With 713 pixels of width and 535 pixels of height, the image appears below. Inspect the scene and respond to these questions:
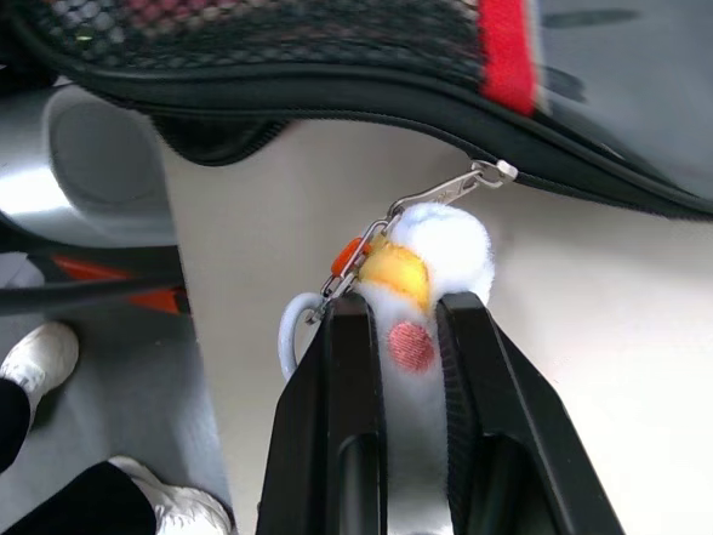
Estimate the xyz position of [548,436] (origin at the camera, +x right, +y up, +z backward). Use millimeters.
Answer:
(25, -22, -63)

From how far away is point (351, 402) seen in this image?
0.211ft

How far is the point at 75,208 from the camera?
10.22 inches

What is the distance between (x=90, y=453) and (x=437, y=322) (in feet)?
2.942

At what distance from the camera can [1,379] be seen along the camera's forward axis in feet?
2.332

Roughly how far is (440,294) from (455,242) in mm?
11

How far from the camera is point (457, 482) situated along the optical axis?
0.069 m

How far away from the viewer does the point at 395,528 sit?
0.074 metres

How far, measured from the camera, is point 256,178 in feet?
0.504

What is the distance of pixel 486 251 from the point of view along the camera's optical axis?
9.8 cm

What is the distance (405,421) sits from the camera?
0.075 metres

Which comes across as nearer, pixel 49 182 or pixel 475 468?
pixel 475 468

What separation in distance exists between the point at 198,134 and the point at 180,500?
721mm

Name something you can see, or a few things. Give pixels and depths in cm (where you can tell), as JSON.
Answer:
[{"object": "mesh pocket", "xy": [273, 12]}, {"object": "metal clasp", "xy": [456, 191]}, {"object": "small white plush charm", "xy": [444, 252], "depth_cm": 9.2}]

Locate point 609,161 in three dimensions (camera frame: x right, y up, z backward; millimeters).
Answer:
(57, 24, -108)

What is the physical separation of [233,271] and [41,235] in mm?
186

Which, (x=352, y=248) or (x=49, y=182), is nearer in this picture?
(x=352, y=248)

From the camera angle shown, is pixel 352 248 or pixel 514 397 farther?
pixel 352 248
